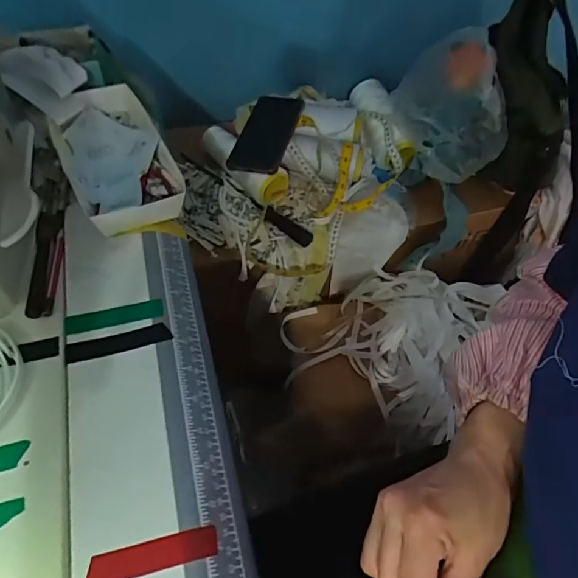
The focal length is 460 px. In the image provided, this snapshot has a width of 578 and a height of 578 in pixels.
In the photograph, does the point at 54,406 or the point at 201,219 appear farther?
the point at 201,219

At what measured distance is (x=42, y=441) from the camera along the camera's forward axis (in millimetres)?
316

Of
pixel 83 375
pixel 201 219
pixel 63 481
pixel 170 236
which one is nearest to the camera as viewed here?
pixel 63 481

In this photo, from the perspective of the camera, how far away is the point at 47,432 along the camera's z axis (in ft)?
1.047

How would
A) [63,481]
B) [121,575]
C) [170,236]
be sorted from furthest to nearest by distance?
1. [170,236]
2. [63,481]
3. [121,575]

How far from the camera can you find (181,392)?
34.4 centimetres

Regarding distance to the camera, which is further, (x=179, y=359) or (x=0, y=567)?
(x=179, y=359)

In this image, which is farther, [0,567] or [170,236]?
[170,236]

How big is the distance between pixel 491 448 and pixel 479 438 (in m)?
0.011

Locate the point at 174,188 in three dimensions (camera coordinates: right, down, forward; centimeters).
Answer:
(-11.0, -9.6, 44.1)

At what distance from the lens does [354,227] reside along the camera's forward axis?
2.285 ft

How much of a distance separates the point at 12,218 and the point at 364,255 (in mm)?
501

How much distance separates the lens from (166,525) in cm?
28.7

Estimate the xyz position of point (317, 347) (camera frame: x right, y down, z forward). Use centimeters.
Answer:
(4.4, 9.0, 70.5)

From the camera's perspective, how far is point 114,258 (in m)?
0.411

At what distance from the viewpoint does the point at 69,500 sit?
29.5cm

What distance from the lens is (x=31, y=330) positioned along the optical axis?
36.7 centimetres

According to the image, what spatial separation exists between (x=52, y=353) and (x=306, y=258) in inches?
15.23

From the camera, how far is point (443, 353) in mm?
660

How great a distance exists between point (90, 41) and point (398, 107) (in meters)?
0.431

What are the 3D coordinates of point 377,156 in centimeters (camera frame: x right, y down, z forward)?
(14.7, -21.9, 76.4)

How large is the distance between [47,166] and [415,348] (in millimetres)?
510

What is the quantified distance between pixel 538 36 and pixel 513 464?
2.286 ft
